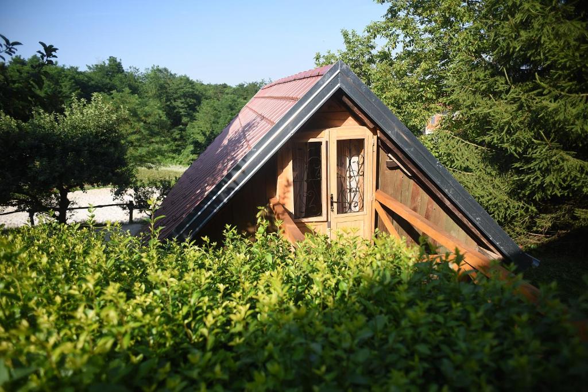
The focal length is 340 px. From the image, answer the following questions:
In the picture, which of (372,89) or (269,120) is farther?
(372,89)

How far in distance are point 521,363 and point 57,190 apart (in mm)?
17635

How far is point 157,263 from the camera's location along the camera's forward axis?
257 centimetres

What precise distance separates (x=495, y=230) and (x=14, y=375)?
468 centimetres

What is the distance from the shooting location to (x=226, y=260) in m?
2.68

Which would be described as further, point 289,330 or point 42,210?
point 42,210

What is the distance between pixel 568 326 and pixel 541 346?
144mm

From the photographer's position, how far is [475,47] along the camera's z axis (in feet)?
44.4

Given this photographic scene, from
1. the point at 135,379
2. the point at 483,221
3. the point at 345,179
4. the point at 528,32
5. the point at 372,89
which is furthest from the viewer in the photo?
the point at 372,89

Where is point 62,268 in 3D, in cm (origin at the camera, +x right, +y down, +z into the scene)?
(-155, 49, 232)

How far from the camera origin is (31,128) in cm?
1196

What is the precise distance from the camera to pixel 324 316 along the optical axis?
1914 mm

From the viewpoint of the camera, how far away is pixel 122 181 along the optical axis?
14.3m

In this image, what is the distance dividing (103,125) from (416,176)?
13.0 meters

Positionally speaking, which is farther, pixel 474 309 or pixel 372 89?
pixel 372 89

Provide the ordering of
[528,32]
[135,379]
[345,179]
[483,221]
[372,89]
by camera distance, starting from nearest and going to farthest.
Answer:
1. [135,379]
2. [483,221]
3. [345,179]
4. [528,32]
5. [372,89]

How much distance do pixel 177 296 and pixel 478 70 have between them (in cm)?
1381

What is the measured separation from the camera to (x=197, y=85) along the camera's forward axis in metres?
51.2

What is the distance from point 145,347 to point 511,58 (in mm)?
13845

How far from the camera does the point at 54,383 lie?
4.33 feet

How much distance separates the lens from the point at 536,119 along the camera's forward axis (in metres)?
10.0

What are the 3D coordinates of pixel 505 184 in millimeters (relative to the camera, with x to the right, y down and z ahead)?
(7286, -397, 11906)

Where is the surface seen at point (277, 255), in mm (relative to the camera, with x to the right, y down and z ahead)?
(-135, 492, 2844)
